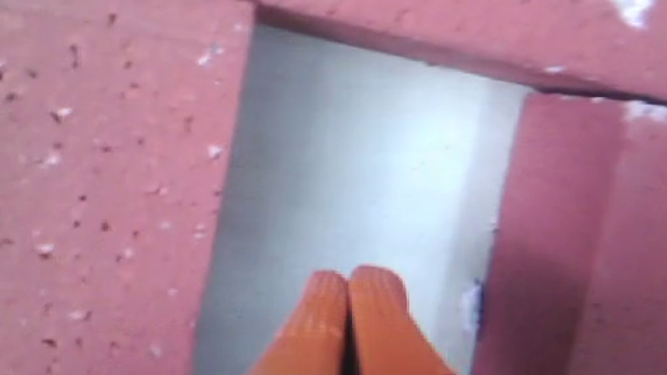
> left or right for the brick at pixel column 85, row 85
left
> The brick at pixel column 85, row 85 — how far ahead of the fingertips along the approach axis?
1.4 centimetres
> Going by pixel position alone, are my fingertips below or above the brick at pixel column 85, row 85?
below
